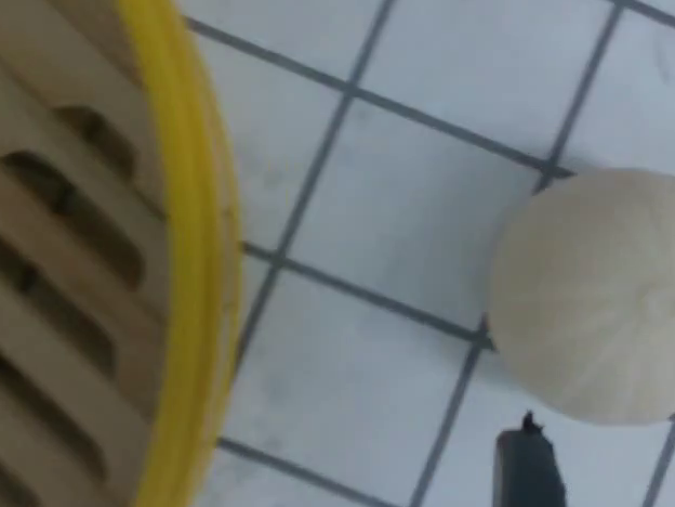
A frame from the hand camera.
Q: distance between point [631, 311] and point [155, 456] in millimetres? Answer: About 92 millimetres.
Q: distance between point [299, 264] and point [485, 229] in millimetres? Answer: About 43 millimetres.
Q: distance between point [216, 486] and point [411, 415] in millimetres? Answer: About 46 millimetres.
In this picture, how far from the camera is point [299, 264] in millimetres? Answer: About 220 millimetres.
What is the distance between the camera and point [631, 311] in millimetres? Answer: About 185 millimetres.
Please verify whether the lens is less than 100 millimetres from point [601, 259]. (Y/N) Answer: N.
